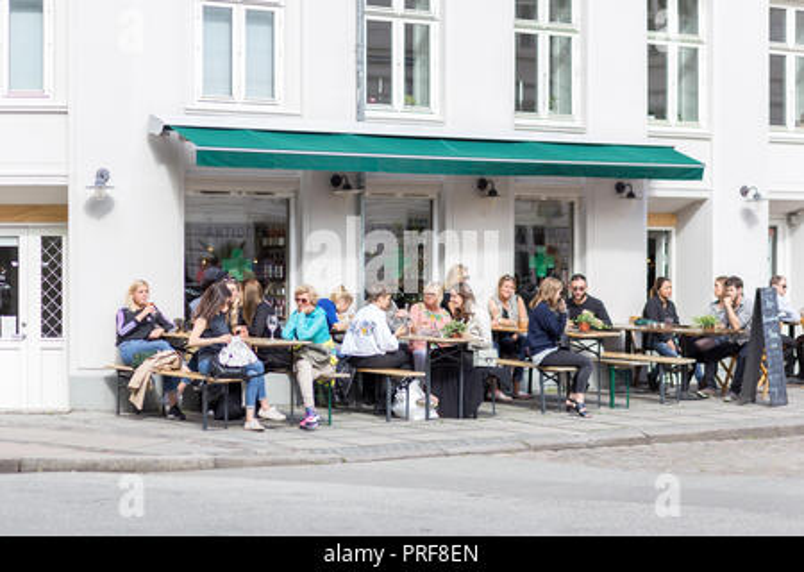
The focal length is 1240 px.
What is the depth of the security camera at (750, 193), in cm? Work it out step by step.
Opposite edges: (738, 192), (763, 195)
True size ~ 35.7 cm
Size in the image = sqrt((763 - 738)**2 + (195 - 192)**2) = 25 px
Distance from the camera = focal length * true size / size in the image = 1240 * 35.7 / 25 = 1770.7 cm
